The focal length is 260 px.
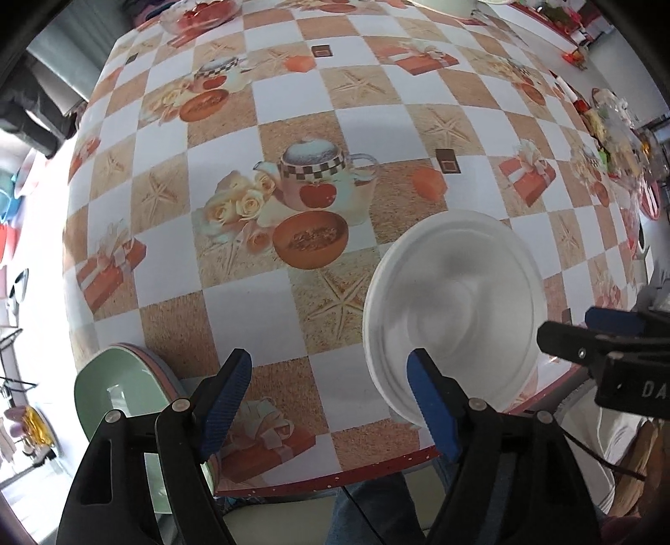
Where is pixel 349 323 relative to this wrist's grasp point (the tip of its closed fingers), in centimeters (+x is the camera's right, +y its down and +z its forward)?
(1.4, -0.9, 5.3)

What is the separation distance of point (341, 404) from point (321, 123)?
228 millimetres

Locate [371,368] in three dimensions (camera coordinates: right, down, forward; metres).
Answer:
(0.022, 0.043, 0.131)

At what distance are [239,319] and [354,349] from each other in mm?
87

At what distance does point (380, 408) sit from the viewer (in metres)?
0.181

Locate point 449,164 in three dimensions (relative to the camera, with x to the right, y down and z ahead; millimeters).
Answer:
(105, -108, 191)

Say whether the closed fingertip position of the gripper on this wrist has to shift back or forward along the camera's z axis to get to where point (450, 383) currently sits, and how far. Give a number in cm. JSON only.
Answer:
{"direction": "back", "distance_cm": 4.6}

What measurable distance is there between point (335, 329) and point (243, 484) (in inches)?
6.61

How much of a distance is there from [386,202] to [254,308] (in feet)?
0.415

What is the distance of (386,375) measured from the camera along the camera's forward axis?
0.133m

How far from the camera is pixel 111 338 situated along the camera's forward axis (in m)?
0.172

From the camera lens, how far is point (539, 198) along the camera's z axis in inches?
7.68

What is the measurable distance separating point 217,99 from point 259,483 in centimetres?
36.0

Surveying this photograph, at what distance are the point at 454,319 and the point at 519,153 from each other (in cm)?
20.3

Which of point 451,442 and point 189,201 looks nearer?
point 451,442

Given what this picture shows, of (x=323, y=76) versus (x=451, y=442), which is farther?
(x=323, y=76)

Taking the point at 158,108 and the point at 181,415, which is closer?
the point at 181,415

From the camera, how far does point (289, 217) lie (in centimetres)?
18.4

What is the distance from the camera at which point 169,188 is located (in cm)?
18.1

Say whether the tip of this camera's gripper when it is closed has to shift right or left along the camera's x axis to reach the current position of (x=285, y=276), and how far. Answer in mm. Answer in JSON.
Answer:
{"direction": "left", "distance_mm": 32}

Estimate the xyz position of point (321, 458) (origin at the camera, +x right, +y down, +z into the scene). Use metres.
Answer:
(-0.007, 0.140, 0.177)

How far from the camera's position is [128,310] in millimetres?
175

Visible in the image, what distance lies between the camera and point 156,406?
166 millimetres

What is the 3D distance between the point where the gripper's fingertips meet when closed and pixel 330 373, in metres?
0.058

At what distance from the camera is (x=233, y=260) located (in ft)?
0.595
